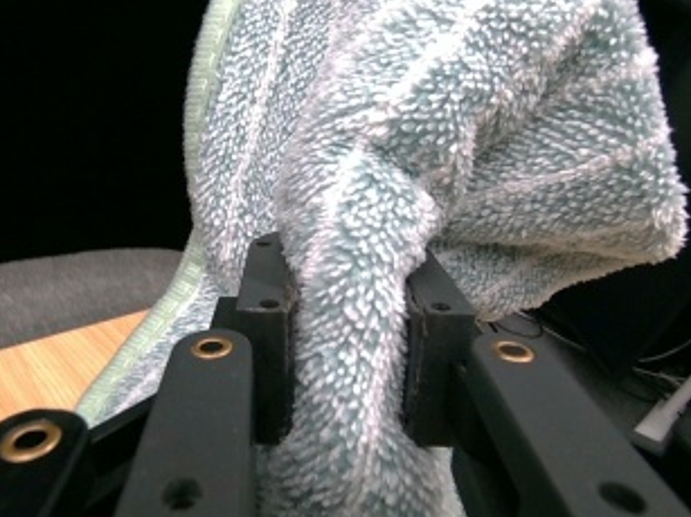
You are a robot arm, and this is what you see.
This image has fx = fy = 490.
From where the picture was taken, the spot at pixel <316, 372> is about 7.8 cm away.
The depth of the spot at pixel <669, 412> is 161.5 cm.
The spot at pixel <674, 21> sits 160.0 cm from the camera.
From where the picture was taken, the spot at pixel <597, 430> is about 5.9 cm away.
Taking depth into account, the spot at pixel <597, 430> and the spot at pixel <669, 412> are 188.7 cm apart.
